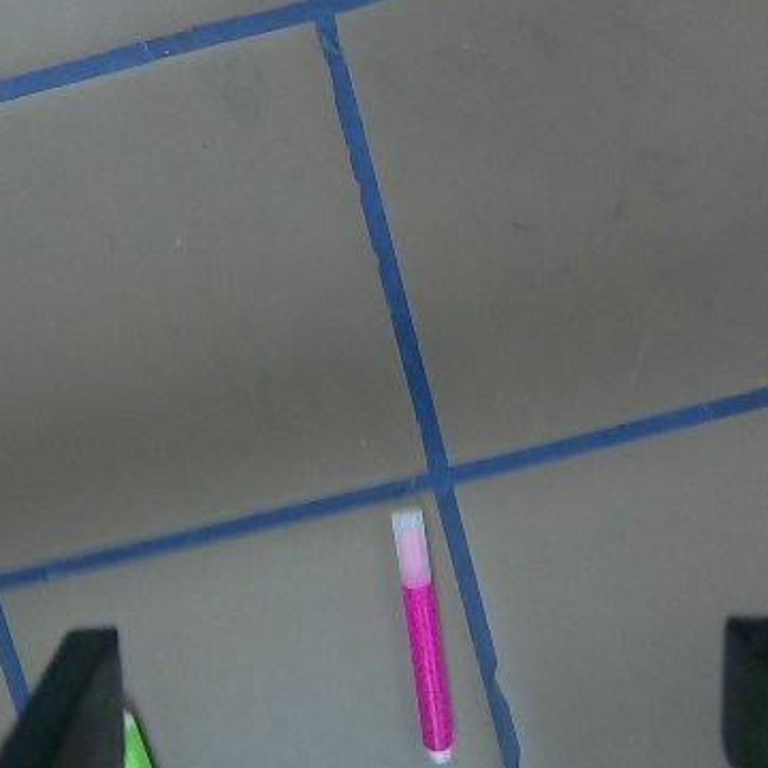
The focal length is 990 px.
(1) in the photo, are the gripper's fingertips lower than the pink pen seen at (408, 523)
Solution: Yes.
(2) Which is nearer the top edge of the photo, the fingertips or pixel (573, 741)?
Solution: The fingertips are closer to the top edge than pixel (573, 741).
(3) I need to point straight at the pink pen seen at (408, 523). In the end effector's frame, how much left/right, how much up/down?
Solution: You'd move 0.8 inches to the right and 3.8 inches down.
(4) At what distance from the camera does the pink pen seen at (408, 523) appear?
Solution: Estimated at 19.4 inches.
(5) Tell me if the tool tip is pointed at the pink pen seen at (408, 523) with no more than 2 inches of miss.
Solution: no
